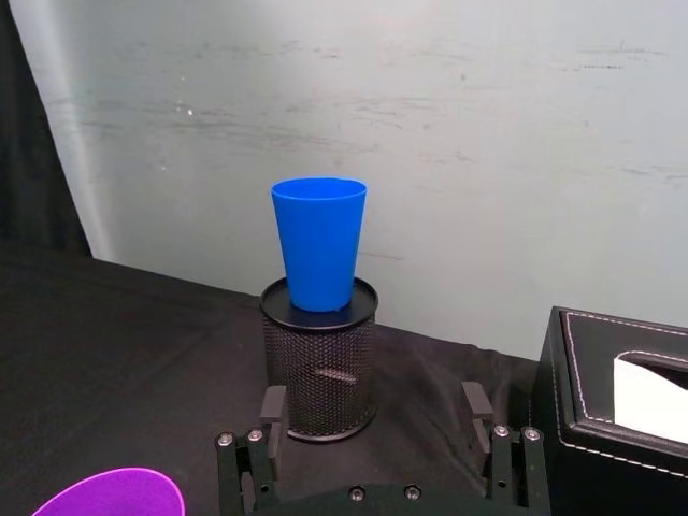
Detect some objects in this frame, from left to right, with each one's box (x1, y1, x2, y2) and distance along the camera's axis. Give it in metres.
black mesh pen holder: [261, 278, 377, 442]; 0.273 m
blue plastic cup: [272, 177, 367, 312]; 0.251 m
black leather tissue box: [529, 307, 688, 516]; 0.208 m

